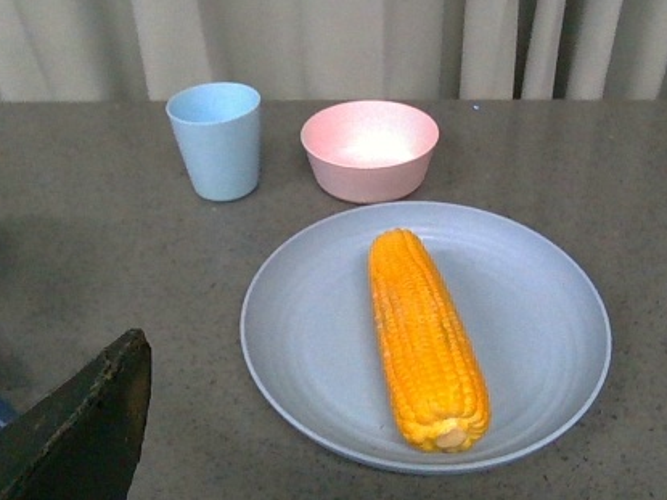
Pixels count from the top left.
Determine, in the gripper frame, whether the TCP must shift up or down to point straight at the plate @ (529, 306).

For pointing at the plate @ (529, 306), the required vertical shift in the tool frame is down.

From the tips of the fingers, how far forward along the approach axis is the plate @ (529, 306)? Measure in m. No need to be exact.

0.26 m forward.

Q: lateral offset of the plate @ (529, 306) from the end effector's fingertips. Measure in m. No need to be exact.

Roughly 0.10 m to the right for the plate @ (529, 306).

